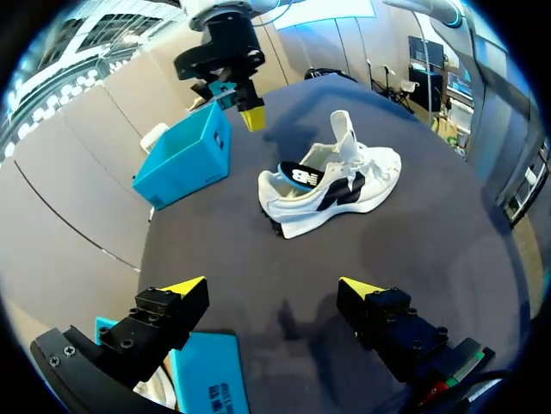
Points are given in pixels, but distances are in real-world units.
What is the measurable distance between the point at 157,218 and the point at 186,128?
42.5cm

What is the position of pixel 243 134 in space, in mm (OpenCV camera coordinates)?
(-115, -285, 632)

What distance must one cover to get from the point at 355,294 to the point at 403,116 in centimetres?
62.5

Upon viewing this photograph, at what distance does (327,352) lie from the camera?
19.8cm

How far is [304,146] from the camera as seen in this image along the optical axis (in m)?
0.472

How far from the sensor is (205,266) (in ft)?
1.172

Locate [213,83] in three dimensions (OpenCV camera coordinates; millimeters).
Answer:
(-637, -1336, 1481)

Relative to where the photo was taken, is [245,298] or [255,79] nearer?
[245,298]

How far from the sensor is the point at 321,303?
247 mm

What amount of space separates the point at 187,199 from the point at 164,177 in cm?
10.2

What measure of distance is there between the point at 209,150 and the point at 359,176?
0.361 m

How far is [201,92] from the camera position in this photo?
153.9cm

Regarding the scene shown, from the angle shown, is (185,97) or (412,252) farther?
(185,97)

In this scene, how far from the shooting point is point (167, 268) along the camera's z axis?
38.9cm

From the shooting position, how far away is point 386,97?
156.5cm

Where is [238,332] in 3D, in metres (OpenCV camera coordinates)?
(-0.061, 0.206, 0.256)

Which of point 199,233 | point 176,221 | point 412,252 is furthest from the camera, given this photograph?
point 176,221

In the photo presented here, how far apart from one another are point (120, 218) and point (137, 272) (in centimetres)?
55.2

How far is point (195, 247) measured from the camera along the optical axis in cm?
39.5

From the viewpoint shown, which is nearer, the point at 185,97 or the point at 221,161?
the point at 221,161

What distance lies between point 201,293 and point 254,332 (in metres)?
0.220

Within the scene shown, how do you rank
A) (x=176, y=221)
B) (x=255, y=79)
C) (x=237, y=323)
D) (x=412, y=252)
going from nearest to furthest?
(x=412, y=252), (x=237, y=323), (x=176, y=221), (x=255, y=79)

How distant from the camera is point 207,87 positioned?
1516 millimetres
